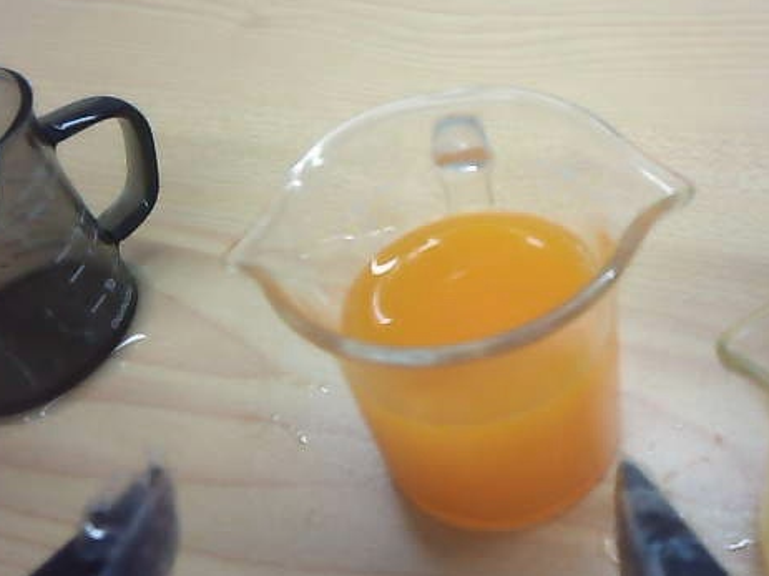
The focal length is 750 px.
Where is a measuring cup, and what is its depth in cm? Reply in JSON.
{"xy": [30, 281], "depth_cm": 16.2}
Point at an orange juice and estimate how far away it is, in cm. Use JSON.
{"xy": [495, 442], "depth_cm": 12.2}
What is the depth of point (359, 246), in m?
0.201
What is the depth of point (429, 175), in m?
0.219
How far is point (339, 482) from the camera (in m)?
0.152
